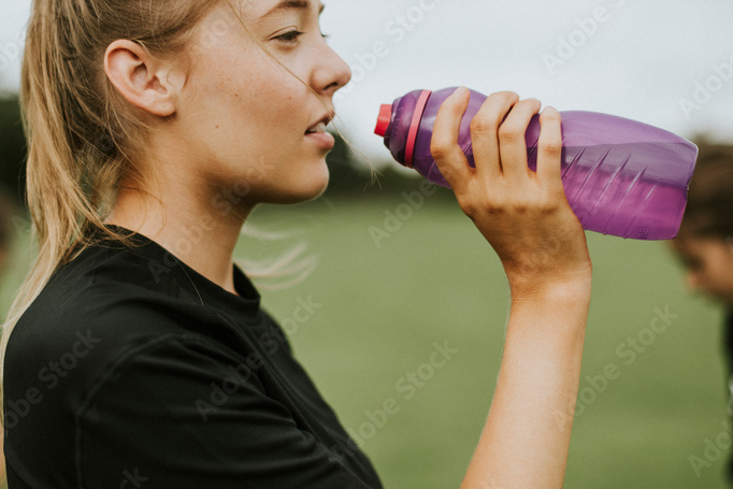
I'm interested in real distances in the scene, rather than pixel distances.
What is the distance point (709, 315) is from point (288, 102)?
670 inches

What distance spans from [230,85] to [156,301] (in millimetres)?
513

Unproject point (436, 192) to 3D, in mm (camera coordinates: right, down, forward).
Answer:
(4009, -2979, 44283)

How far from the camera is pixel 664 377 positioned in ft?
39.2

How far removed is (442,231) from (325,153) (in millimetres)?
37092

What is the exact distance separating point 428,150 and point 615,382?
10.7 meters

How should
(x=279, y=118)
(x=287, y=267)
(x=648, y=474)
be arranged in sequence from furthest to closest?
1. (x=648, y=474)
2. (x=287, y=267)
3. (x=279, y=118)

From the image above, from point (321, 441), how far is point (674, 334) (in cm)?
1439

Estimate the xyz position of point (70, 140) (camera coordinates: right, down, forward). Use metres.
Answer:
(-0.71, -0.25, 1.77)

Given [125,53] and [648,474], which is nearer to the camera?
[125,53]

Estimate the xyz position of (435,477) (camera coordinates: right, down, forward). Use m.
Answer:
(0.67, 2.28, 7.64)

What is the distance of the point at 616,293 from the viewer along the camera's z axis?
1996 cm

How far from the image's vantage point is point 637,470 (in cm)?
808

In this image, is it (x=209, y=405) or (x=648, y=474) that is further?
(x=648, y=474)

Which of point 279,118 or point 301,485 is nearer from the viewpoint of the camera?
point 301,485

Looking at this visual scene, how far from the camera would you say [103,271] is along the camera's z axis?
136 cm

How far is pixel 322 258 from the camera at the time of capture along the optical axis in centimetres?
2732

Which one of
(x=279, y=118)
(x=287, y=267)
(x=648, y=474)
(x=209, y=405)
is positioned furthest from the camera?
(x=648, y=474)

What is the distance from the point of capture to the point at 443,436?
899 centimetres

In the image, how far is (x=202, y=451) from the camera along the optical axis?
46.7 inches

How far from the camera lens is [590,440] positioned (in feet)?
29.4

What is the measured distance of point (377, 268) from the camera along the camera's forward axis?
82.4 feet

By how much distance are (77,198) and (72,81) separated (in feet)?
0.97
